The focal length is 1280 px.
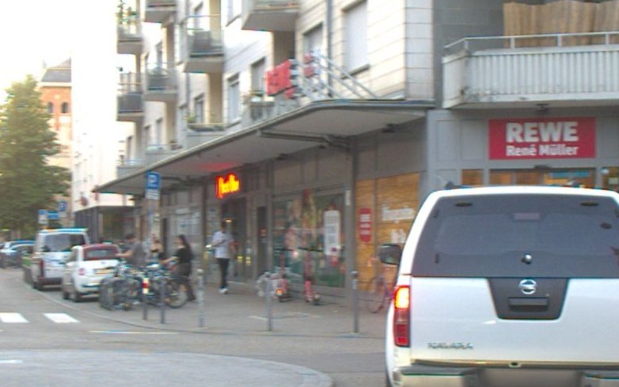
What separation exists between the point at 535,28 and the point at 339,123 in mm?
4632

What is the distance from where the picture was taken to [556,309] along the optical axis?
8072 millimetres

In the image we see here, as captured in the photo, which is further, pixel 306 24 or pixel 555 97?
pixel 306 24

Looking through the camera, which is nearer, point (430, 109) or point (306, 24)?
point (430, 109)

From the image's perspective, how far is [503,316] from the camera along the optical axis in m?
8.09

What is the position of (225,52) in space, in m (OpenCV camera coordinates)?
(-2.42, -3.87, 36.92)

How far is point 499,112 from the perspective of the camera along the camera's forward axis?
22.5 metres

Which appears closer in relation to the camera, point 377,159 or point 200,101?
point 377,159

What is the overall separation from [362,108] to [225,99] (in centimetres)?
1489

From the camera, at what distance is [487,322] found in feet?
26.5

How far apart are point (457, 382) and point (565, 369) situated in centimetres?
68

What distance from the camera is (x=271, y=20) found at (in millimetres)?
30250

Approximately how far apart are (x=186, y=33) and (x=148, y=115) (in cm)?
743

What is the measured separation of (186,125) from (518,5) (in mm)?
23499

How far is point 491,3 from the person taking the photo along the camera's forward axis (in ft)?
75.5

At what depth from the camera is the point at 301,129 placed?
26.2 metres

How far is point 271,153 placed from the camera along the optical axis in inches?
1282

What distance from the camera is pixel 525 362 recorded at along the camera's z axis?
322 inches

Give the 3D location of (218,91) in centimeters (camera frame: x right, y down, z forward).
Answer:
(-282, -299, 3932)

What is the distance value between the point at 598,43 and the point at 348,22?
6.22 m

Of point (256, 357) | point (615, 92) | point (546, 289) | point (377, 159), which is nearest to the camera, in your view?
point (546, 289)

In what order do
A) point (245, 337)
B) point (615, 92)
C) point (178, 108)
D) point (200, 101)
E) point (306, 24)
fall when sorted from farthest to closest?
point (178, 108) > point (200, 101) > point (306, 24) > point (615, 92) > point (245, 337)

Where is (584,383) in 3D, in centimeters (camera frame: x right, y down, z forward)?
(170, 113, 802)
